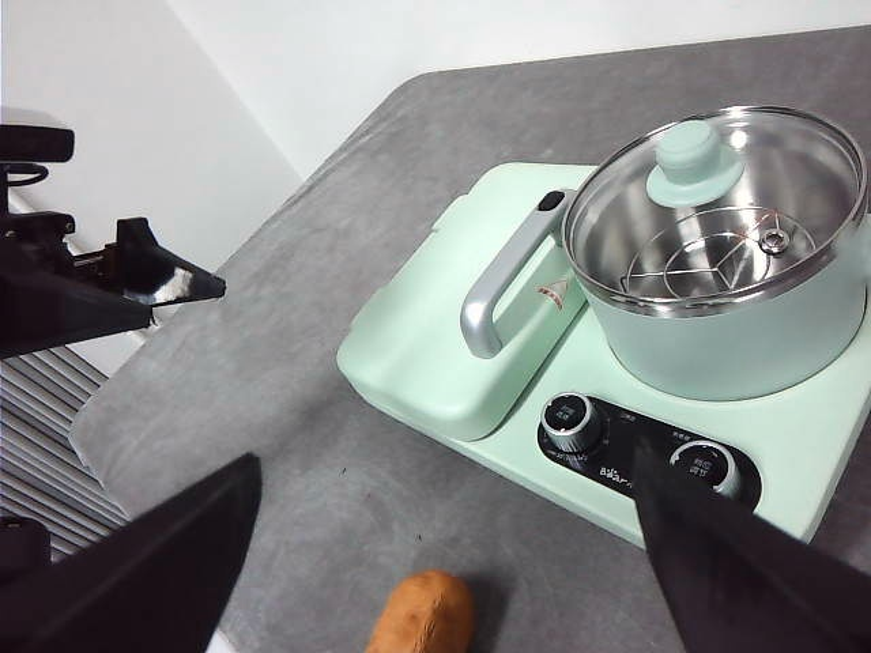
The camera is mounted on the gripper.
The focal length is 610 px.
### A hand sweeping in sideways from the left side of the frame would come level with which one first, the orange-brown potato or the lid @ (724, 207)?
the orange-brown potato

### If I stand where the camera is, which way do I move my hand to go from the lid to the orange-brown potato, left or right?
left

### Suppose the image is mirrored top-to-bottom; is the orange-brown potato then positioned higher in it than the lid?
yes

